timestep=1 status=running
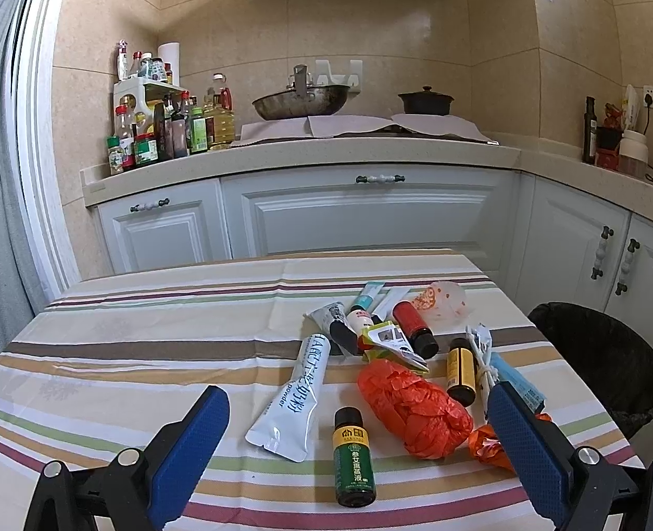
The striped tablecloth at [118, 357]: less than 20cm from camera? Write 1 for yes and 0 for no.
0

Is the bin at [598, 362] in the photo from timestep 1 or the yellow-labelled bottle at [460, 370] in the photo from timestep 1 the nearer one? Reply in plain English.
Looking at the bin at [598, 362] in the photo from timestep 1 and the yellow-labelled bottle at [460, 370] in the photo from timestep 1, the camera sits closer to the yellow-labelled bottle.

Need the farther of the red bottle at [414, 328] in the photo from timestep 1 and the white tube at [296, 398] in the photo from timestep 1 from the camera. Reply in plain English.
Of the two, the red bottle at [414, 328] in the photo from timestep 1 and the white tube at [296, 398] in the photo from timestep 1, the farther is the red bottle.

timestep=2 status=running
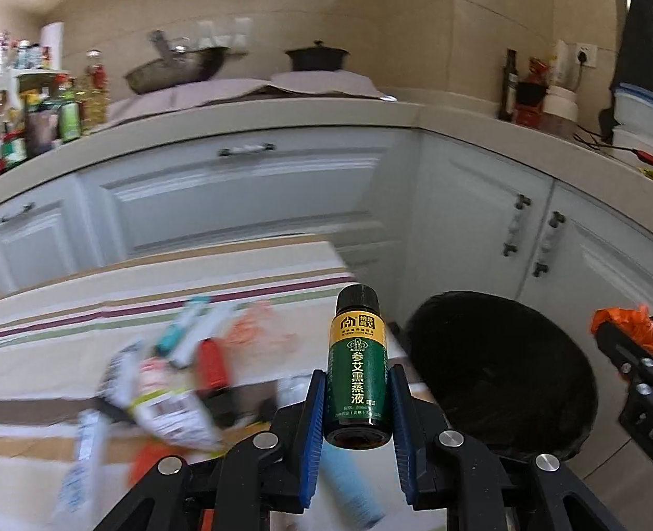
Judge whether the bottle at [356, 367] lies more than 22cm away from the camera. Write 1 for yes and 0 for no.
0

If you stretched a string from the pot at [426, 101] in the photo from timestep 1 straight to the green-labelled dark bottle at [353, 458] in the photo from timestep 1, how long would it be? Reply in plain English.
The distance of the pot at [426, 101] in the photo from timestep 1 from the green-labelled dark bottle at [353, 458] in the photo from timestep 1 is about 104.8cm.

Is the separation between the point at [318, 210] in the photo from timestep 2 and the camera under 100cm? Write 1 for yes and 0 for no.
1

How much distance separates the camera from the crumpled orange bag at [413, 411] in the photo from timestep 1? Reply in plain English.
The distance from the camera to the crumpled orange bag at [413, 411] in the photo from timestep 1 is 17.5cm.

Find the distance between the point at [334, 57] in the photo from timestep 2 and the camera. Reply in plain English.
From where the picture was taken, the point at [334, 57] in the photo from timestep 2 is about 80.1cm away.

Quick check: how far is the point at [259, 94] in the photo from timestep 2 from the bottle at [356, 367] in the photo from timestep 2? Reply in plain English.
Measured point to point, the point at [259, 94] in the photo from timestep 2 and the bottle at [356, 367] in the photo from timestep 2 are 67.7cm apart.

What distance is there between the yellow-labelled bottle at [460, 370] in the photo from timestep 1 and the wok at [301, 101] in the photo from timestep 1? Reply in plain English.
The yellow-labelled bottle at [460, 370] in the photo from timestep 1 and the wok at [301, 101] in the photo from timestep 1 are 85.6cm apart.

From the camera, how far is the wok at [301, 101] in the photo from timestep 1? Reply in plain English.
Relative to the camera, the wok at [301, 101] in the photo from timestep 1 sits at a depth of 84.5cm.

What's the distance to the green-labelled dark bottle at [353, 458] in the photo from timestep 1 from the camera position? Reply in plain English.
Measured from the camera, the green-labelled dark bottle at [353, 458] in the photo from timestep 1 is 16.3cm away.

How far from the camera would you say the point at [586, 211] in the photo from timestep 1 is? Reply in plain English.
In camera coordinates, the point at [586, 211] in the photo from timestep 1 has a depth of 52.5cm.

